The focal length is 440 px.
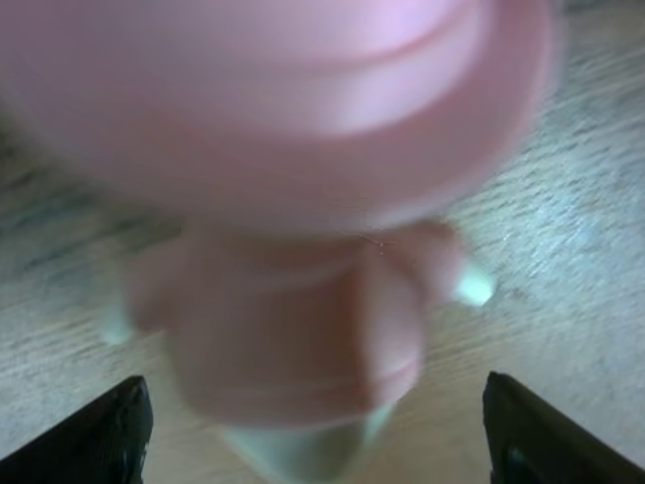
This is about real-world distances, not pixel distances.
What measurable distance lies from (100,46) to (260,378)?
85 millimetres

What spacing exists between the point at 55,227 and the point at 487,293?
4.43 inches

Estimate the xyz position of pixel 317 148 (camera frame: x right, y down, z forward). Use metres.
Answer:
(-0.001, -0.020, 0.095)

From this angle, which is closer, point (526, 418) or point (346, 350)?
point (526, 418)

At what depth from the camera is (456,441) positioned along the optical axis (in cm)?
15.4

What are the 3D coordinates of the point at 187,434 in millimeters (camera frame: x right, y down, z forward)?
(-45, 64, 142)

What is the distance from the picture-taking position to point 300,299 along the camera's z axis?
107 mm

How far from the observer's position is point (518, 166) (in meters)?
0.10

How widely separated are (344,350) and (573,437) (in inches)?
2.22

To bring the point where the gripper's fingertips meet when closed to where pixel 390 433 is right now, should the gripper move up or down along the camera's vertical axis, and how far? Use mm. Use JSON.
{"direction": "down", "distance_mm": 31}

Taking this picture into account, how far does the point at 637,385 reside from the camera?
147 millimetres

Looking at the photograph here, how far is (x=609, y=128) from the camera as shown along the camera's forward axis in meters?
0.10

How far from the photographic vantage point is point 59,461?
0.06 metres

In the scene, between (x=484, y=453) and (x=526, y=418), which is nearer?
(x=526, y=418)

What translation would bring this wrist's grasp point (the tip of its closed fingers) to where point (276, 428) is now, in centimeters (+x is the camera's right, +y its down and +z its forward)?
(-0.9, 1.6, 2.4)

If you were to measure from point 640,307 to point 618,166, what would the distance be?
4.9 centimetres

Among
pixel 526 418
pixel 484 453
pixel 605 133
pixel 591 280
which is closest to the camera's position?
pixel 526 418

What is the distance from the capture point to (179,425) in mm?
139

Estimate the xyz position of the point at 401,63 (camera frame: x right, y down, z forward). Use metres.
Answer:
(0.016, -0.036, 0.089)

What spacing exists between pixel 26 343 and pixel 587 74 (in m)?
0.15

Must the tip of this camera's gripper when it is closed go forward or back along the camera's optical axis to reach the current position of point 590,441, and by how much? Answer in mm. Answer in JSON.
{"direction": "back", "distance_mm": 28}

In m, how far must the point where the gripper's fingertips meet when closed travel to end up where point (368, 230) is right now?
0.04

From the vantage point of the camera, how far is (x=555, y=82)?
0.311 feet

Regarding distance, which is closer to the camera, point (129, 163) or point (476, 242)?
point (129, 163)

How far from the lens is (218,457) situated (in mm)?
149

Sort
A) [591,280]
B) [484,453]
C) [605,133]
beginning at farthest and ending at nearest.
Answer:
[484,453] > [591,280] > [605,133]

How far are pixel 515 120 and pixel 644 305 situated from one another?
0.07 m
